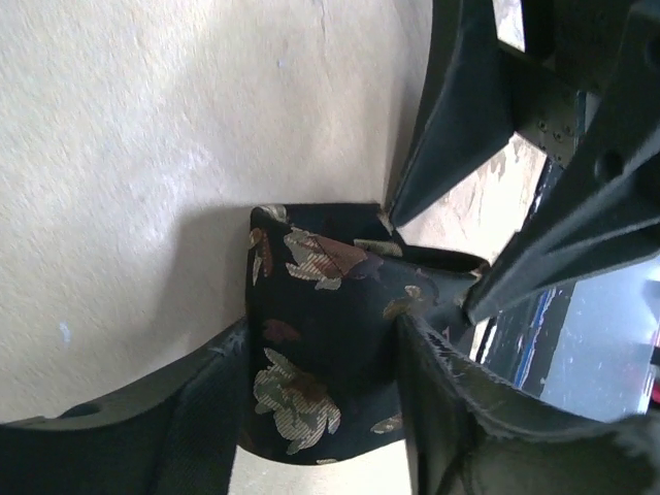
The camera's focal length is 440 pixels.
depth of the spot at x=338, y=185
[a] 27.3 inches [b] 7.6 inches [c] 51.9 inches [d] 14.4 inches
b
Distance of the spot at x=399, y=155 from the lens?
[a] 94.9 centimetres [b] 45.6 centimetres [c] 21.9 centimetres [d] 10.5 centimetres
c
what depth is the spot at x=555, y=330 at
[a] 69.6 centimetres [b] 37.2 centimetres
b
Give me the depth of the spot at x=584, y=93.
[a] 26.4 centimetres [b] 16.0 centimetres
b
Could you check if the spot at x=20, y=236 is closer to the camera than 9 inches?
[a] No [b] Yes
b
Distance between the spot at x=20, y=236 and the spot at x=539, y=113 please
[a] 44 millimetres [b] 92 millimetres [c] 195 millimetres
c
